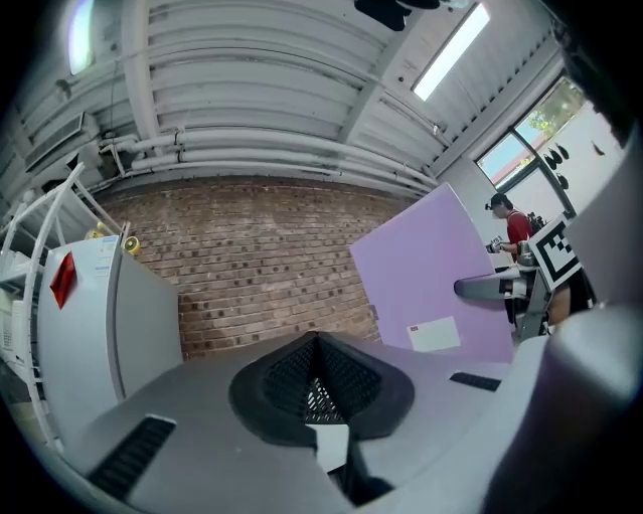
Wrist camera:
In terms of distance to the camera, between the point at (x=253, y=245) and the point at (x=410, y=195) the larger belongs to the point at (x=410, y=195).
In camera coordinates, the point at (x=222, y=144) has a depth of 39.3 in.
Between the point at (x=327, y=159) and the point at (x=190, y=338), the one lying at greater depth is the point at (x=327, y=159).
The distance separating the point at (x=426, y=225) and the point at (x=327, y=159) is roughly 59.2 in.
